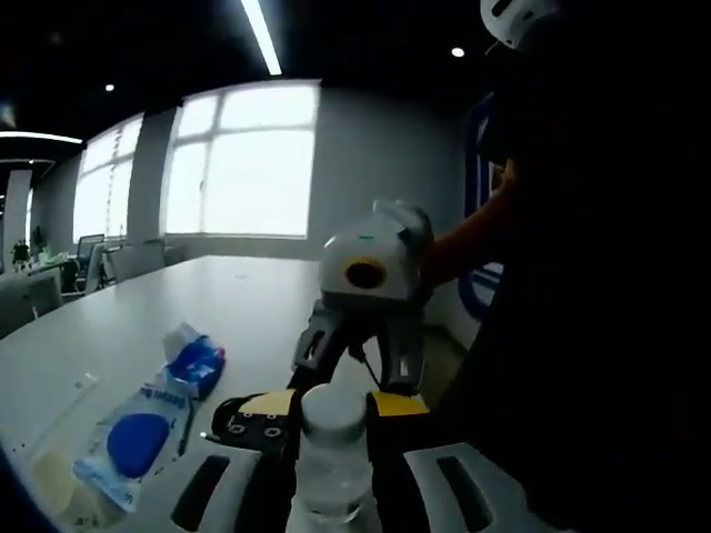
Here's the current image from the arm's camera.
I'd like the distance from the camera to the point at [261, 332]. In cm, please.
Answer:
Maybe 54 cm.
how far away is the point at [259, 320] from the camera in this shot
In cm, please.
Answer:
I'd estimate 61 cm.
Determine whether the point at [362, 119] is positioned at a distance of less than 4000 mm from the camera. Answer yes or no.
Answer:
yes
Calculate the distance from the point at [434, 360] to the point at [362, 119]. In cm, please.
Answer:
I'd say 235 cm.
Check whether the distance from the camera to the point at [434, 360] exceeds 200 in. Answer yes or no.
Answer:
no
